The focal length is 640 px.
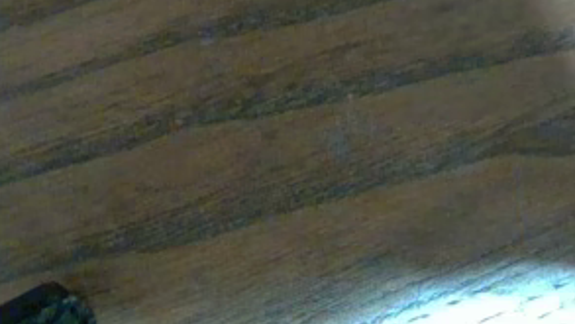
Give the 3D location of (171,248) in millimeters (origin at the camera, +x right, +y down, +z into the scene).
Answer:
(-17, 13, 104)

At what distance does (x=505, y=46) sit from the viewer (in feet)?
0.317

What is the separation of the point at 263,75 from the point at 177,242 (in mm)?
29

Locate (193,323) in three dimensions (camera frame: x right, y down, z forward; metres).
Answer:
(-0.014, 0.025, 0.107)

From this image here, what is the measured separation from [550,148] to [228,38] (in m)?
0.055

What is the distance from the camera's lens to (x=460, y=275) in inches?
4.17

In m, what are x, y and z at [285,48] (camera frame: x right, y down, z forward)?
(0.000, -0.017, 0.097)

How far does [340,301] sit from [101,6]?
59 millimetres

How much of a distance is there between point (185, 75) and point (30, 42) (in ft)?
0.072

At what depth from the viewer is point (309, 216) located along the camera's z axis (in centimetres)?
10.3

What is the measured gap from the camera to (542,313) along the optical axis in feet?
0.353

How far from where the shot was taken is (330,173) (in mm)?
102

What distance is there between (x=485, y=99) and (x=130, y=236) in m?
0.059

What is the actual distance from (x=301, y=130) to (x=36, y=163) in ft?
0.128

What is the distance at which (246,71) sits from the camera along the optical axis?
98 millimetres

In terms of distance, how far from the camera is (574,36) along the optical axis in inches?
3.79

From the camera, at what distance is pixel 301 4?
95 millimetres

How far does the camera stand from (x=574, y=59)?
0.097 metres
